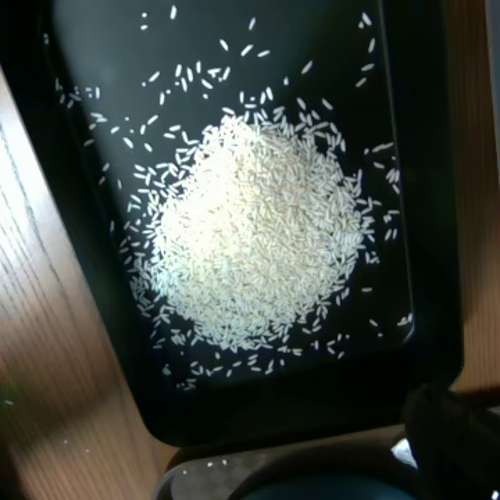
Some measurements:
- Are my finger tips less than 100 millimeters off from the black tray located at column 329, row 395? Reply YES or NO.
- NO
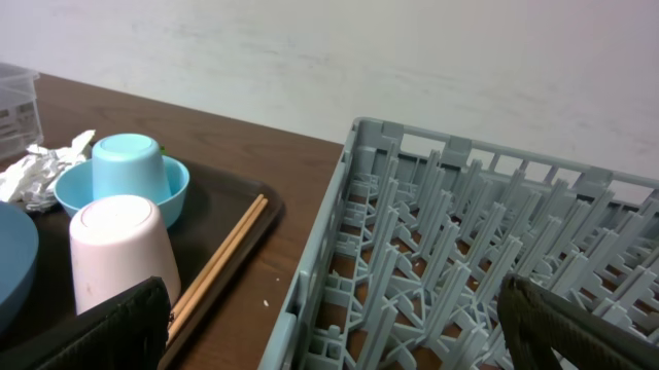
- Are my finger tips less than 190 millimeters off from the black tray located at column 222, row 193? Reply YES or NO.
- NO
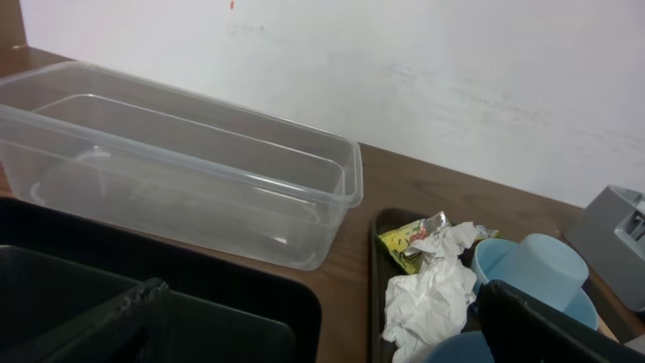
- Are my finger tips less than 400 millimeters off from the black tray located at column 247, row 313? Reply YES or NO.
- YES
